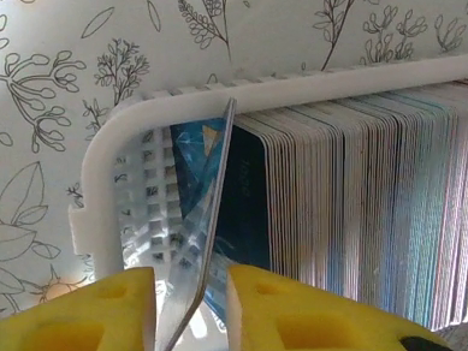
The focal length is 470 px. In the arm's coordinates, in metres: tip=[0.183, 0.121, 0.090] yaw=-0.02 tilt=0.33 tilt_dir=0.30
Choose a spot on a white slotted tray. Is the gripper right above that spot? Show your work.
White slotted tray: pixel (130, 209)
Going straight down, the gripper lands at: (118, 140)
Error right in the picture ≈ 0.003 m
Error up in the picture ≈ -0.028 m
Picture right, in the arm's axes = (cos(yaw), sin(yaw)) = (cos(-0.02), sin(-0.02)) = (1.000, -0.020)
Picture up, in the arm's axes = (-sin(yaw), cos(yaw)) = (0.020, 1.000)
Move = error right × picture right + error up × picture up = 0.003 × (1.000, -0.020) + (-0.028) × (0.020, 1.000) = (0.002, -0.028) m
New position = tip + move = (0.183, 0.121) + (0.002, -0.028) = (0.185, 0.093) m
Length of the move = √(0.002² + (-0.028)²) = 0.028 m
Lined up (within 0.02 m)? 0.028 ≥ 0.02, so no
